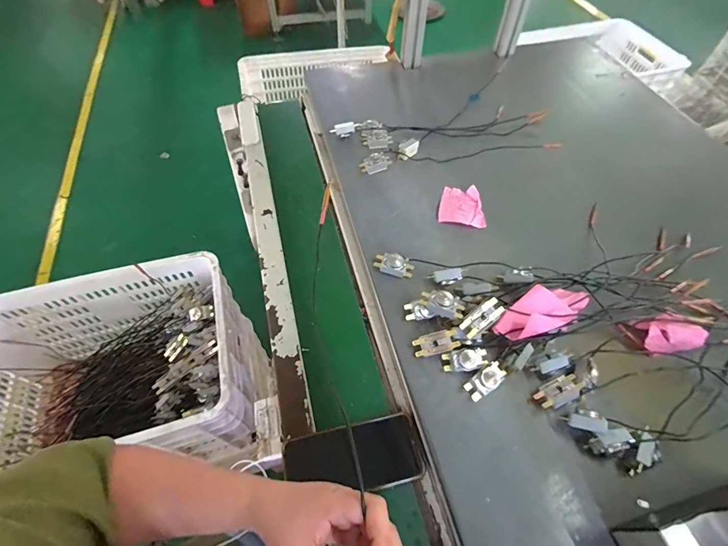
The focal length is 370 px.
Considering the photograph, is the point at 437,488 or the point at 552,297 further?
the point at 552,297

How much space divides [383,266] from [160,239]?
64.05 inches

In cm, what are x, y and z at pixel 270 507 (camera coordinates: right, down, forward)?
(-7.9, 19.9, 31.2)

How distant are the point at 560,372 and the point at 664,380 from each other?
116 millimetres

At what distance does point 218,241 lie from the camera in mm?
1829

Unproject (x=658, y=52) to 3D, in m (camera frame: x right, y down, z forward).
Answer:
(1.043, -0.781, 1.309)

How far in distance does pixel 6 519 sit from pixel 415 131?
76.1 centimetres

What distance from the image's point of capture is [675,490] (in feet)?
1.332

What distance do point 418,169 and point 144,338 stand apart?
2.198ft

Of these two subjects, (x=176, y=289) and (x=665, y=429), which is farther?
(x=176, y=289)

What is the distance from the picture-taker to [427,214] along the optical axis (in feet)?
2.107

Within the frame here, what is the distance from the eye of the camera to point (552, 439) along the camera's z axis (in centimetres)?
44.2

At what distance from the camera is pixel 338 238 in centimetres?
65.7

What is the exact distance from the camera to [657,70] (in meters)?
1.212

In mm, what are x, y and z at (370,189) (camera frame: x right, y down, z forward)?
(13, -155, 684)

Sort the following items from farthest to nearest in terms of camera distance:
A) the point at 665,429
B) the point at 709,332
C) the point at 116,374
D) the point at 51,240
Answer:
the point at 51,240 > the point at 116,374 > the point at 709,332 > the point at 665,429

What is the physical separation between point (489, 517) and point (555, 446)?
4.56 inches

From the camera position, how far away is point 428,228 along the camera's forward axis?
625mm

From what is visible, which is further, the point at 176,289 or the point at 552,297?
the point at 176,289

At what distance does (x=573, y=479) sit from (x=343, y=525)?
0.957ft

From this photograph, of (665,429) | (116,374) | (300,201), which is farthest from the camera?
(116,374)

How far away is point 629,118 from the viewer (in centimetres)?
83.2

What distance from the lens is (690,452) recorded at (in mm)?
424
